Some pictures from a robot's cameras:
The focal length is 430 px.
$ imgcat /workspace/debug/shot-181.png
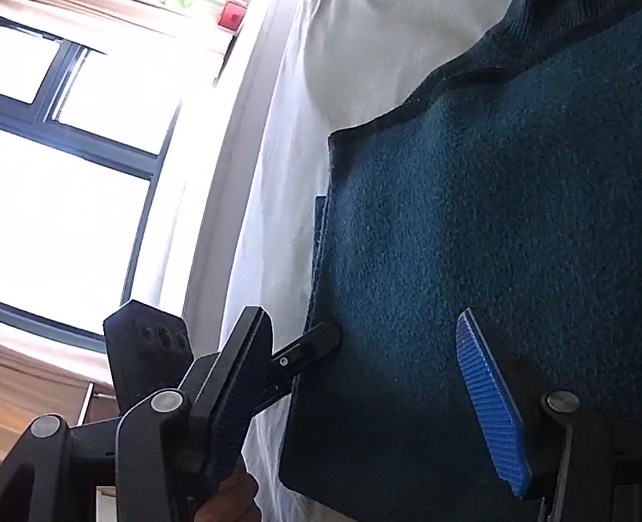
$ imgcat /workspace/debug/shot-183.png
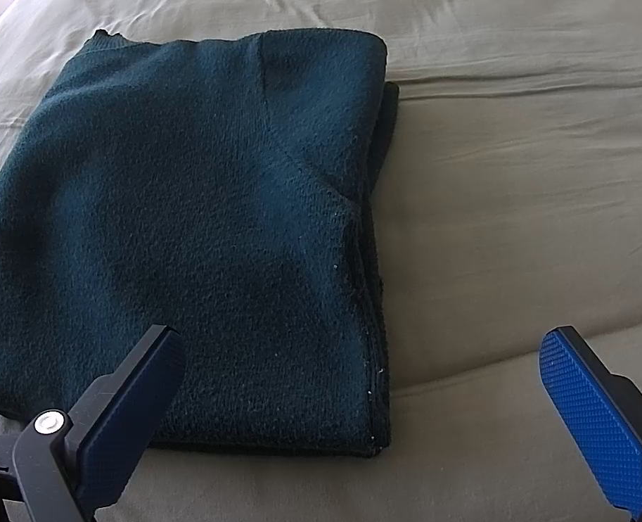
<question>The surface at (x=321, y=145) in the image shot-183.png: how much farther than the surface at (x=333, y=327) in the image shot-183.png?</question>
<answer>1.1 inches</answer>
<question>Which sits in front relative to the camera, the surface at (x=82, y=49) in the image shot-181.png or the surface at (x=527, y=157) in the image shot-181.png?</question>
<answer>the surface at (x=527, y=157) in the image shot-181.png</answer>
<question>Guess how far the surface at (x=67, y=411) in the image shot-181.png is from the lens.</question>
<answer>66.9 inches</answer>
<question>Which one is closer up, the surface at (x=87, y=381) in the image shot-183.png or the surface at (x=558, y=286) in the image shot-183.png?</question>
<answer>the surface at (x=87, y=381) in the image shot-183.png</answer>
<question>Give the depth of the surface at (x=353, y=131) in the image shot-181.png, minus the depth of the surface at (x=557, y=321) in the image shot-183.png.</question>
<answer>6.0 inches</answer>
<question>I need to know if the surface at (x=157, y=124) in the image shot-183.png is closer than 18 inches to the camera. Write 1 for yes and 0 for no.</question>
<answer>1</answer>
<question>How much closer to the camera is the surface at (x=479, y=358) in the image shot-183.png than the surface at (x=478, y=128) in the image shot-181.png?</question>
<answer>1.1 inches</answer>
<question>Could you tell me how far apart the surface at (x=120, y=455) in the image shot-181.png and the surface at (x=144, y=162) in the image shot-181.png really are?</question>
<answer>90.8 inches</answer>
